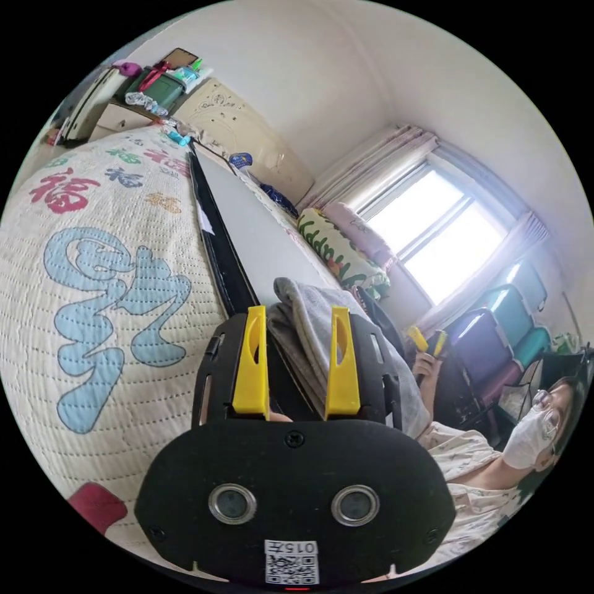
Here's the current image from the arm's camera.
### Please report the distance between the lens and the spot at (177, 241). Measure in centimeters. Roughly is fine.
30 centimeters from the camera.

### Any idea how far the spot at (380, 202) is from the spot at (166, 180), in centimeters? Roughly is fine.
approx 388 centimeters

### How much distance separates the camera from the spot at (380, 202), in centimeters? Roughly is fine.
It's about 310 centimeters away.

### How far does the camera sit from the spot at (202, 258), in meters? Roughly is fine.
0.34 meters or so.

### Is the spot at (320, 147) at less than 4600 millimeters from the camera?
yep

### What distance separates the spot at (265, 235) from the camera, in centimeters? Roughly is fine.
That's 74 centimeters.

